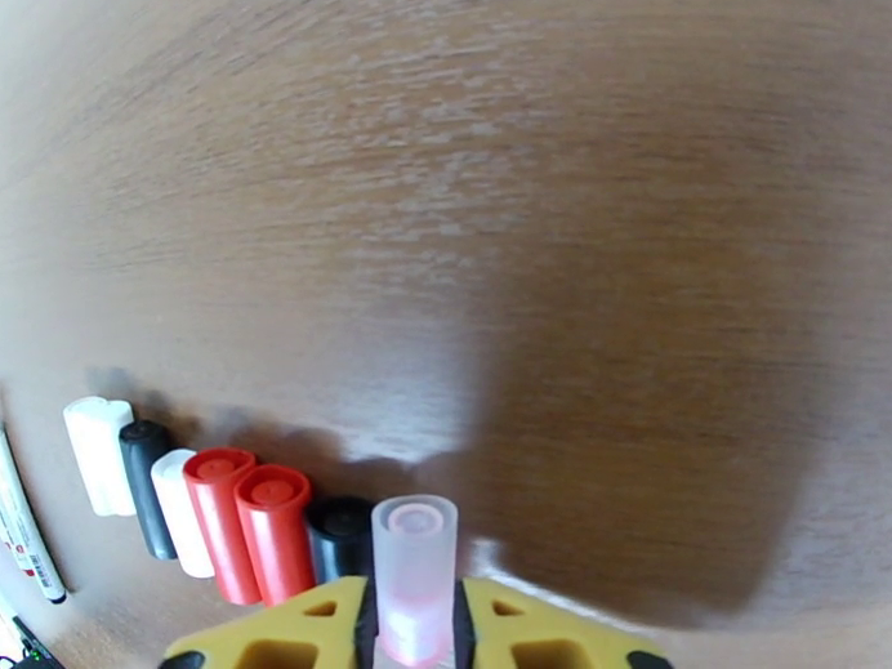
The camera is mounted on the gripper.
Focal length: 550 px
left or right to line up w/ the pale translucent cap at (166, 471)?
left
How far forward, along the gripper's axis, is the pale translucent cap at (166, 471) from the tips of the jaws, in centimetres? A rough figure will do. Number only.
3
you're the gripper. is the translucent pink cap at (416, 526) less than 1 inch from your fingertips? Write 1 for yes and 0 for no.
1
